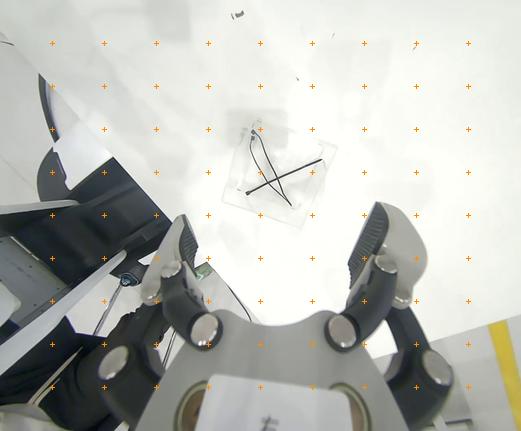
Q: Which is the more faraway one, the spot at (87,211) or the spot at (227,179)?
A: The spot at (87,211)
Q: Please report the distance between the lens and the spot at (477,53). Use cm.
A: 16.8 cm
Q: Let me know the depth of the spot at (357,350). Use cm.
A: 5.4 cm
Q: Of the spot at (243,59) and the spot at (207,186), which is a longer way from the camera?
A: The spot at (207,186)
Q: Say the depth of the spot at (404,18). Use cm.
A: 16.3 cm
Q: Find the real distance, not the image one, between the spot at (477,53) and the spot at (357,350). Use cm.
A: 27.0 cm
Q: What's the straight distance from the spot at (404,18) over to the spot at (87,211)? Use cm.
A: 76.6 cm
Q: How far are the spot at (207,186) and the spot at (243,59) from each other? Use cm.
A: 14.4 cm
